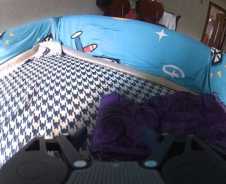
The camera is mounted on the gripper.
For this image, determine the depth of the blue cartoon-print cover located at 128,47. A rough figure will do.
~40 centimeters
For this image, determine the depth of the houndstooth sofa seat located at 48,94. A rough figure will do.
~27 centimeters
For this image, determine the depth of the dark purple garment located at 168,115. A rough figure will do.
~23 centimeters
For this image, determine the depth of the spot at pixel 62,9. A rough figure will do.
~90 centimeters
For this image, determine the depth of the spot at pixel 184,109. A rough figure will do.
~24 centimeters
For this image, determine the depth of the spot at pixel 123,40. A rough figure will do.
~40 centimeters
